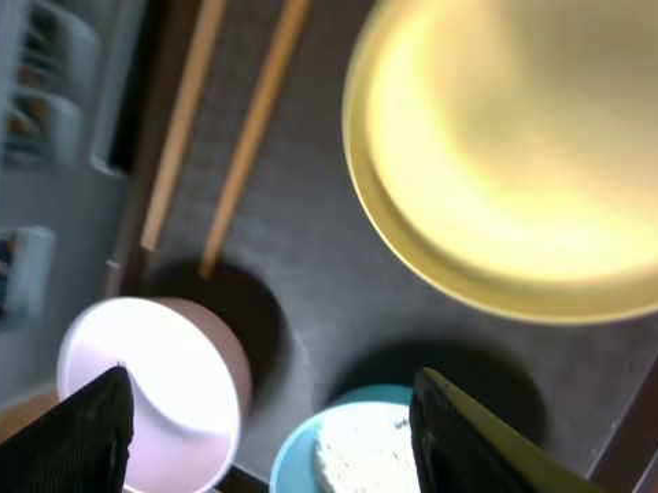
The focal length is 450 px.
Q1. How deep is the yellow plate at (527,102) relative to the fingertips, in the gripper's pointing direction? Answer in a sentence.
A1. The yellow plate at (527,102) lies ahead of the gripper tips, along the gripper axis, by 0.145 m.

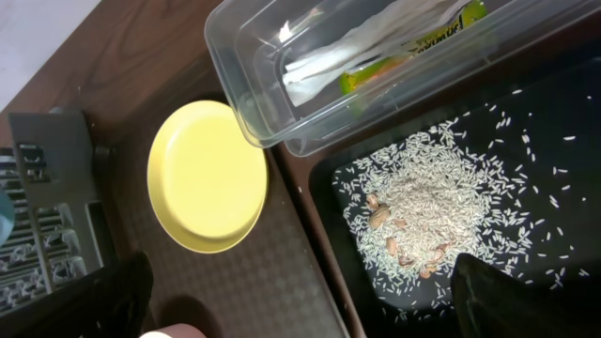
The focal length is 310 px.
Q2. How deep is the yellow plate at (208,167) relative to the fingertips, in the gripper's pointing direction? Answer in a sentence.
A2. The yellow plate at (208,167) lies ahead of the gripper tips, along the gripper axis, by 0.278 m.

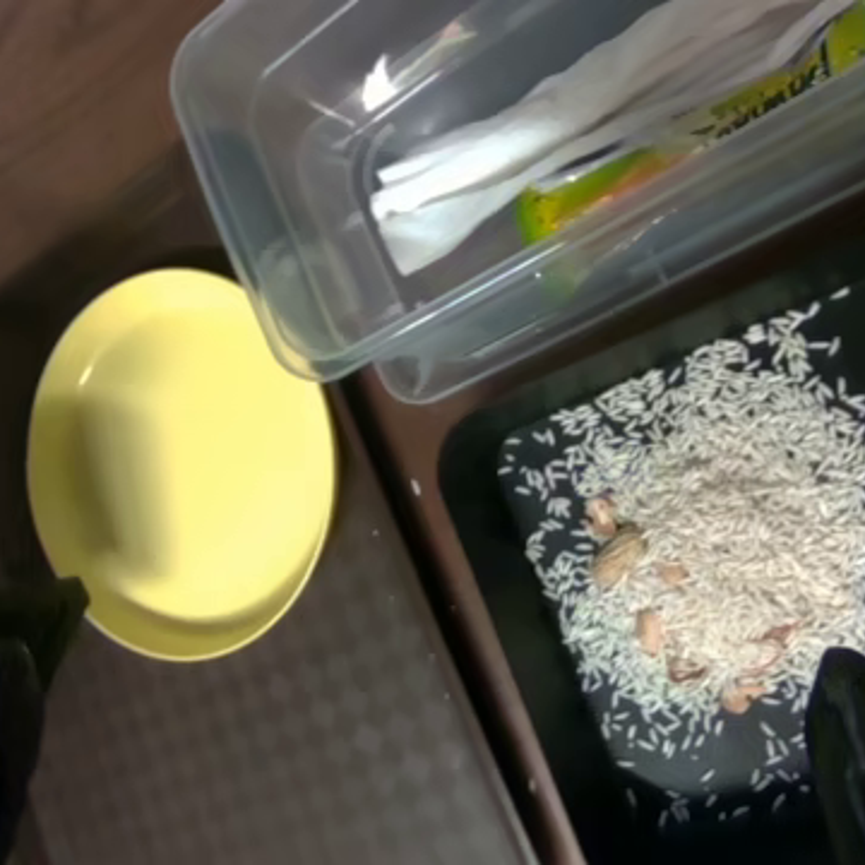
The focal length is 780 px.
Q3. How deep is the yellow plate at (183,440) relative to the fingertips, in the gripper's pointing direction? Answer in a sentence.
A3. The yellow plate at (183,440) lies ahead of the gripper tips, along the gripper axis, by 0.275 m.

